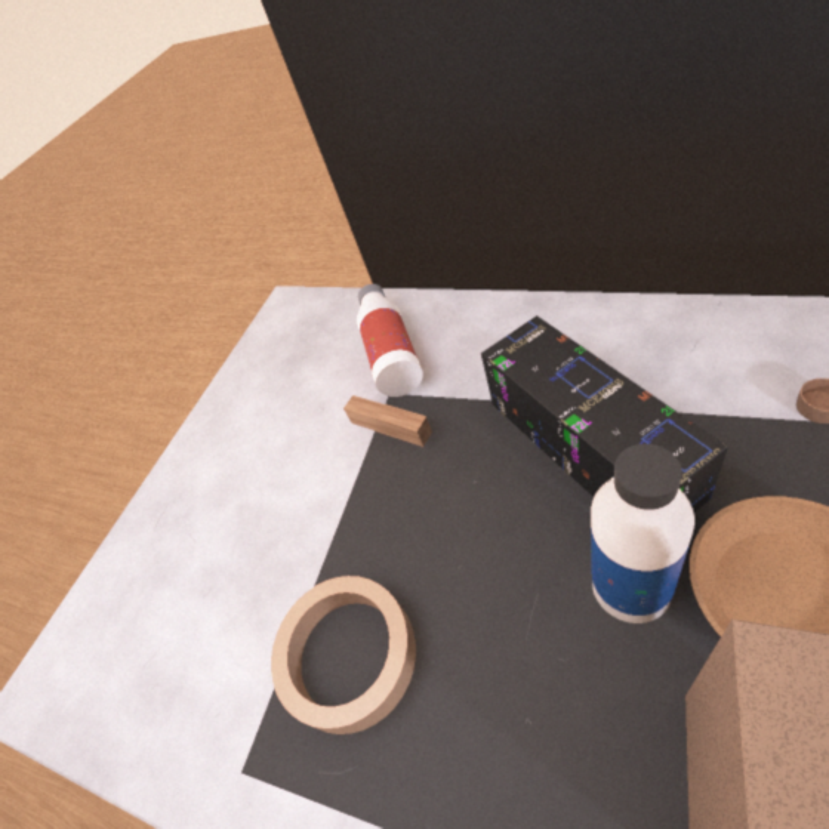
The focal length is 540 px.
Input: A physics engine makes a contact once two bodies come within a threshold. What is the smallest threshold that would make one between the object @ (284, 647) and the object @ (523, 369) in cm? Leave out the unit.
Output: 16.9
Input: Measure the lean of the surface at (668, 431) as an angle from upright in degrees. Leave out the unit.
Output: 90
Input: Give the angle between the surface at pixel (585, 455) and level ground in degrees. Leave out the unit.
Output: 90
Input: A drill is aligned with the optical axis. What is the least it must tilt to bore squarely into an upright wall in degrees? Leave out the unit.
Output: 49
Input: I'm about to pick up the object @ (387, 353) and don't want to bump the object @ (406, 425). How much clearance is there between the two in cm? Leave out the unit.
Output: 1.5
